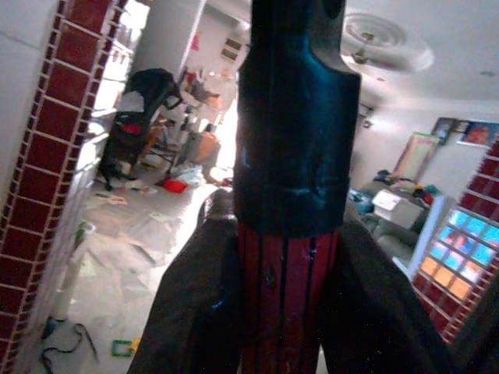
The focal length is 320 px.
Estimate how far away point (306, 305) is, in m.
0.066
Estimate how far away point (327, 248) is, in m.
0.062
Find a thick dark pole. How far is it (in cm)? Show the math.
Location: (295, 221)
Edge pixels: (235, 183), (347, 189)
Size in pixels = √((347 − 235)² + (189 − 183)²) = 112 px
Real size ≈ 2.1 cm
Distance = focal length × real size ÷ size in pixels = 320 × 2.1 ÷ 112 = 6.0 cm
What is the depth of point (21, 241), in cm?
40.9
